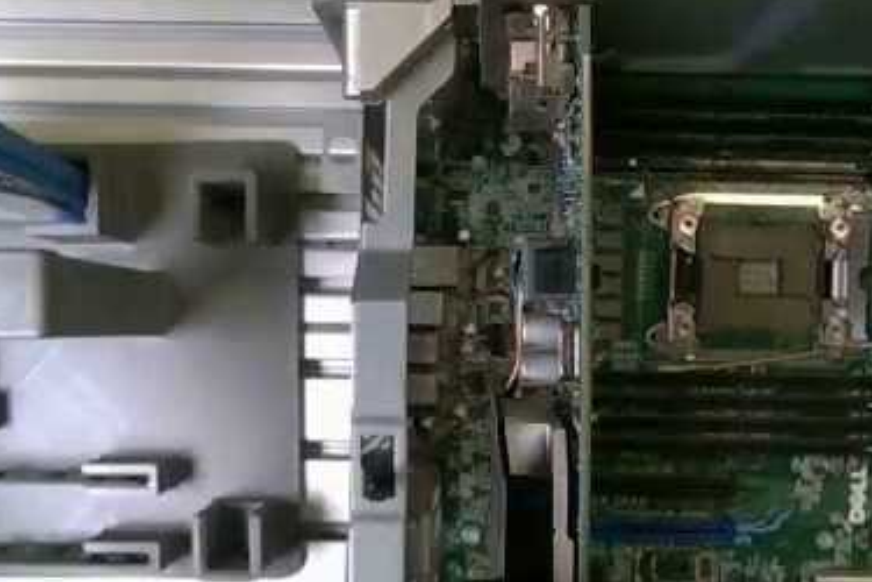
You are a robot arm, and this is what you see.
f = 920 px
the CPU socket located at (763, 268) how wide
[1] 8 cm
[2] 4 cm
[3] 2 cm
[1] 8 cm
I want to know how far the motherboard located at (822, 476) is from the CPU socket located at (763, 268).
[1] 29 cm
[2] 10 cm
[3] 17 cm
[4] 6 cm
[2] 10 cm
